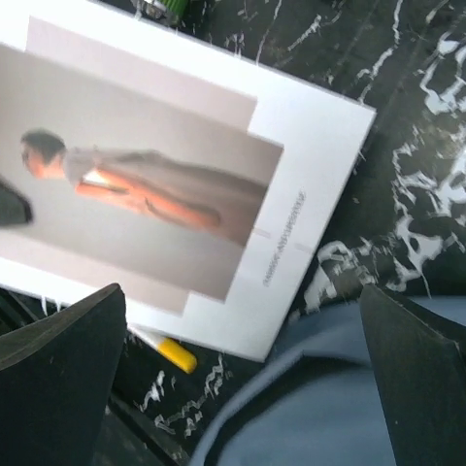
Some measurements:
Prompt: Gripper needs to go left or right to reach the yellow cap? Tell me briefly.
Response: Left.

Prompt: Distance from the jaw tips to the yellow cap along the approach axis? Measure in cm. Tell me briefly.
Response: That'd be 6.0 centimeters.

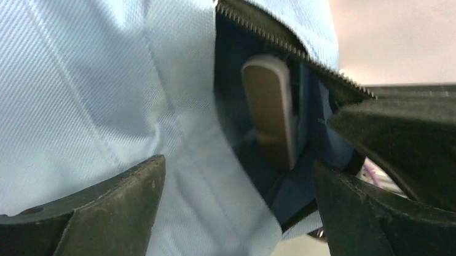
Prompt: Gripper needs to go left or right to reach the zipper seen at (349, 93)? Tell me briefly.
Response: Right.

